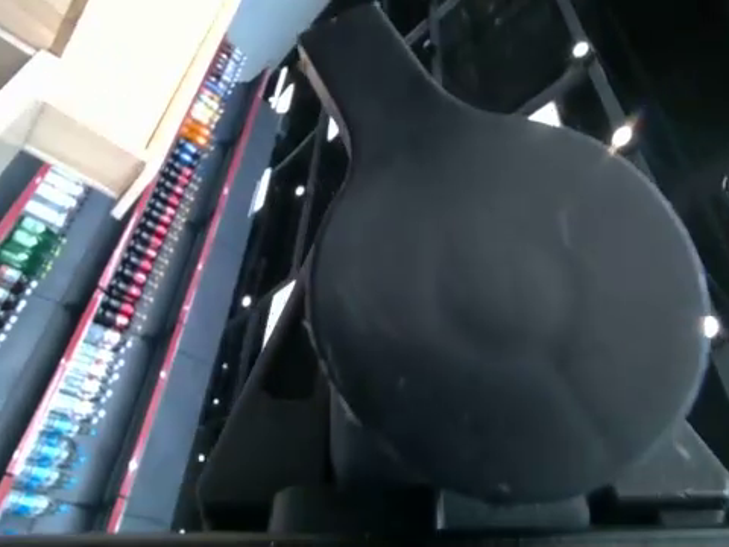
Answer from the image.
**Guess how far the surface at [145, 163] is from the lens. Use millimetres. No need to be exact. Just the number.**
767

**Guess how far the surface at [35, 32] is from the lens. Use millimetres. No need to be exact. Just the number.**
658

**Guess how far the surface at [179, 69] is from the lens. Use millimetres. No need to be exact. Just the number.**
860

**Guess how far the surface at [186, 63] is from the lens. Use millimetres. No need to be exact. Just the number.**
866

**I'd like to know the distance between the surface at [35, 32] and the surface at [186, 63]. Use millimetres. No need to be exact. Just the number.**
247

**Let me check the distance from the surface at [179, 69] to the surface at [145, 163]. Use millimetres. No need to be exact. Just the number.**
207

